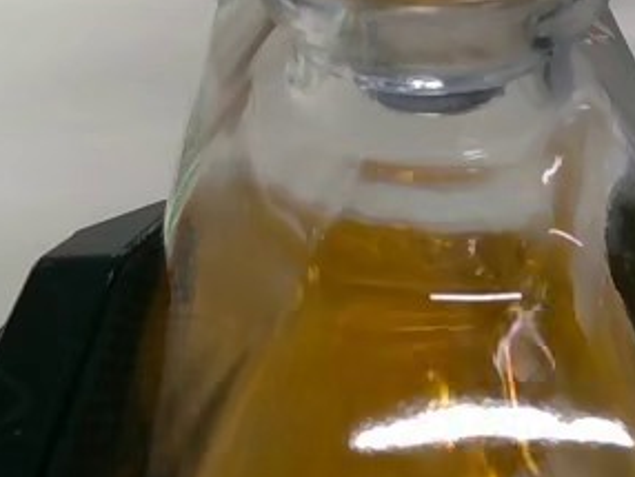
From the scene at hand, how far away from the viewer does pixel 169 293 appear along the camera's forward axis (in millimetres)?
81

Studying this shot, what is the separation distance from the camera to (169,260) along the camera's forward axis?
0.273 ft

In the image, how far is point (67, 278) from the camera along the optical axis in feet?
0.246

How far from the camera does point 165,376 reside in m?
0.076

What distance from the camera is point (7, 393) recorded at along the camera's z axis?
0.218ft

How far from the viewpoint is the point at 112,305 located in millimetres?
73

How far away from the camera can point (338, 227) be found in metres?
0.080

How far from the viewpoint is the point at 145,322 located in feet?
0.251

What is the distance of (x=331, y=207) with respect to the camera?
0.263ft
